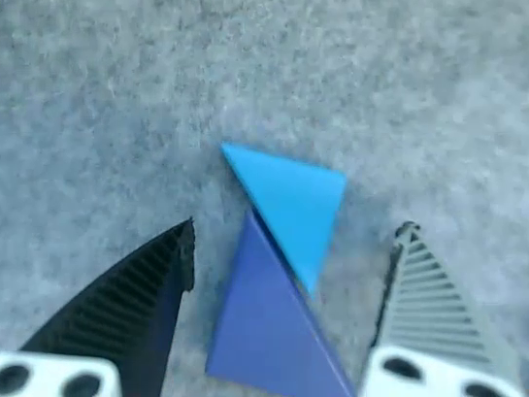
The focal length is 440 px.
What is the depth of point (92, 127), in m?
0.118
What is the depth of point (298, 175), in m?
0.107
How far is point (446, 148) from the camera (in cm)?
11.3
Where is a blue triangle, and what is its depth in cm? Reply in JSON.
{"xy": [297, 195], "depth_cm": 10.8}
